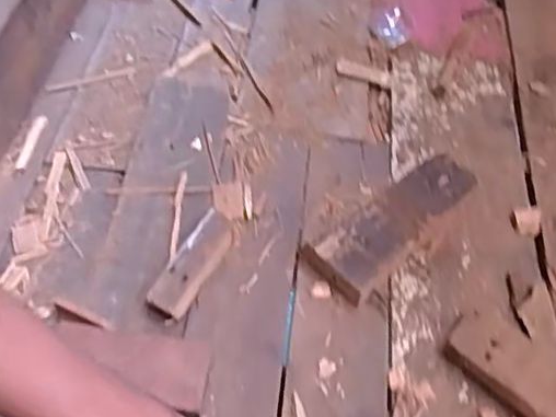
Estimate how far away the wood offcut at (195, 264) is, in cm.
70.6
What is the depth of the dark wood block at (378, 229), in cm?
76.2
